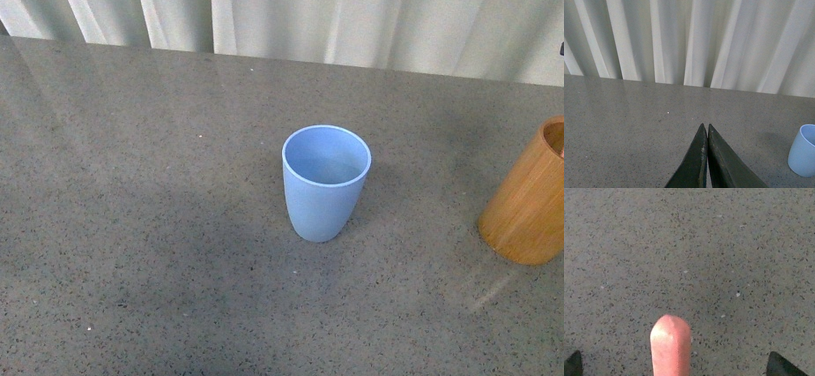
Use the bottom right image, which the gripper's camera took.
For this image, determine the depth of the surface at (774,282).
0.288 metres.
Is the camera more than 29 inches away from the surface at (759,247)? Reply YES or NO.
NO.
